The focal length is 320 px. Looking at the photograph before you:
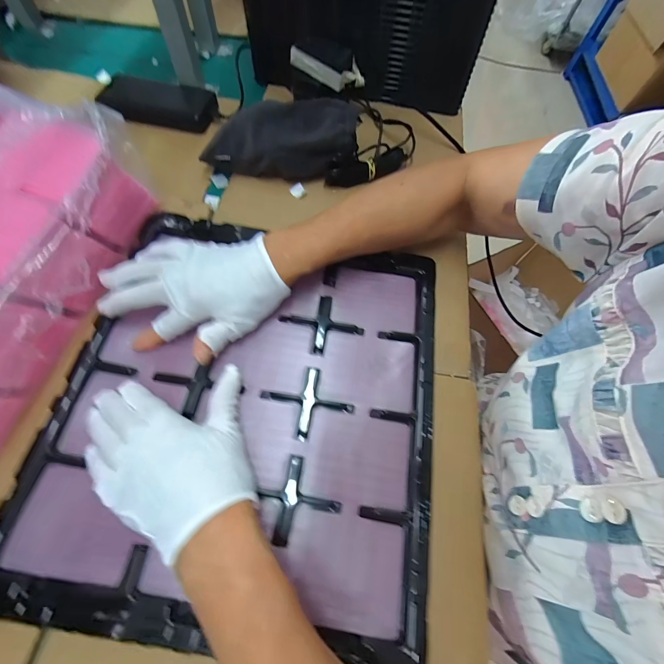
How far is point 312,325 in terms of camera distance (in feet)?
1.09

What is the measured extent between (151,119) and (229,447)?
0.48m

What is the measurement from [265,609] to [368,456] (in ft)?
0.43

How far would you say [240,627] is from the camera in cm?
18.0

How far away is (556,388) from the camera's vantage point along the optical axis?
23.1 cm

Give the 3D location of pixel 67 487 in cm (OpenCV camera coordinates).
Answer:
(-21.6, 12.7, 25.8)

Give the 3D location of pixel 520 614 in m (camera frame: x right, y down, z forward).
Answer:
(0.119, 0.178, 0.199)

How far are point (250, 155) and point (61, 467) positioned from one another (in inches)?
14.86

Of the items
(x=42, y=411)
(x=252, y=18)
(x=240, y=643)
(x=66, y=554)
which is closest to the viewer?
(x=240, y=643)

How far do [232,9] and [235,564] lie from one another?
94.4 centimetres

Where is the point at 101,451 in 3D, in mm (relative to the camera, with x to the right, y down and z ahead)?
(-185, 96, 254)

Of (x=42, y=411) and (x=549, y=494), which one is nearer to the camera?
(x=549, y=494)

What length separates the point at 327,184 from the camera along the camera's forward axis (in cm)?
42.0

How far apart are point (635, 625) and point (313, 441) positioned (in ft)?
0.69

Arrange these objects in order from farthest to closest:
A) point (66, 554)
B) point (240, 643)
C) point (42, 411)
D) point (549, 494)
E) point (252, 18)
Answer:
point (252, 18) > point (42, 411) > point (66, 554) > point (549, 494) > point (240, 643)

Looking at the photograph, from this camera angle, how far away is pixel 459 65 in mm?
698

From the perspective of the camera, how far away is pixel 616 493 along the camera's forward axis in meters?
0.17

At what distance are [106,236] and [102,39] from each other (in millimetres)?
488

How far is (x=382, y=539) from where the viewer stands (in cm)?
25.7

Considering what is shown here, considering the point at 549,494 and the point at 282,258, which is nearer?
the point at 549,494

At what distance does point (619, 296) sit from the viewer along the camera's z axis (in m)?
0.20

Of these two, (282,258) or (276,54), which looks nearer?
(282,258)

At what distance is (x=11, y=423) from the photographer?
0.27 m
